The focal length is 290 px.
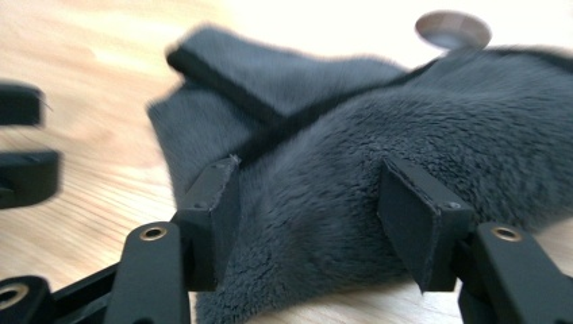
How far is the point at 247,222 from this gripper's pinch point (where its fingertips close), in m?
0.029

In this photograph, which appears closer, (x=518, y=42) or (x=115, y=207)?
(x=115, y=207)

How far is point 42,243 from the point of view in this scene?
148mm

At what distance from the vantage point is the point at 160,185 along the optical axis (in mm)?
160

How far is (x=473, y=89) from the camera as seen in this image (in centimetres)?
11.2

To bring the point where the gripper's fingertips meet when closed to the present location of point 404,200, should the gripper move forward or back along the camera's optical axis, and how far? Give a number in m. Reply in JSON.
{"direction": "back", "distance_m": 0.032}

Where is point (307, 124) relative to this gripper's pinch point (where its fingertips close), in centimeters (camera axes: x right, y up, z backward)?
(0.1, 2.3, -1.6)

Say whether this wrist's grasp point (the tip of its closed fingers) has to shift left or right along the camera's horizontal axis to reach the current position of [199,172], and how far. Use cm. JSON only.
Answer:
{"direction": "left", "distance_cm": 5.2}

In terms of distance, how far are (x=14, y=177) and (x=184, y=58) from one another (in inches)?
4.05

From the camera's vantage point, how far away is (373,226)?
0.099 metres

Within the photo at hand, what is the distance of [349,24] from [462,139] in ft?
0.519

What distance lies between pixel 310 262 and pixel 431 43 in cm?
18.9

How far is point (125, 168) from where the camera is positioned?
16.9 cm

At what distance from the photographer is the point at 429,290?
71 millimetres

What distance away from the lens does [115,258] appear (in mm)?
140

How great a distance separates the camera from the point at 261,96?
0.529 ft

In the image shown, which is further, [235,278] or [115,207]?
[115,207]

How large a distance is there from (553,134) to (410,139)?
4.2 cm

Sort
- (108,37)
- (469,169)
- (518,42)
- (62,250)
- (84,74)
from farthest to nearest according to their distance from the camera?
(108,37) > (84,74) > (518,42) > (62,250) > (469,169)

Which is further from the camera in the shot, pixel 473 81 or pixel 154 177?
pixel 154 177

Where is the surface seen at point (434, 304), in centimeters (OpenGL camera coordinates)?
(6.0, -5.8, -11.7)

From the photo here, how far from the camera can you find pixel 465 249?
0.214ft

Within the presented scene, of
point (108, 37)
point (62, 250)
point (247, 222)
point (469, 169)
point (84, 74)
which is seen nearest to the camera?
point (469, 169)

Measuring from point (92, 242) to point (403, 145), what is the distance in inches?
5.96

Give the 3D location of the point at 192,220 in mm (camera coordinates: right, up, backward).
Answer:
(-22, -14, -69)

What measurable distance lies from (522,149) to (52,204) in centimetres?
21.5

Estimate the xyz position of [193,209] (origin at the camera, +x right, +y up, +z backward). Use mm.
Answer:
(-22, -11, -69)
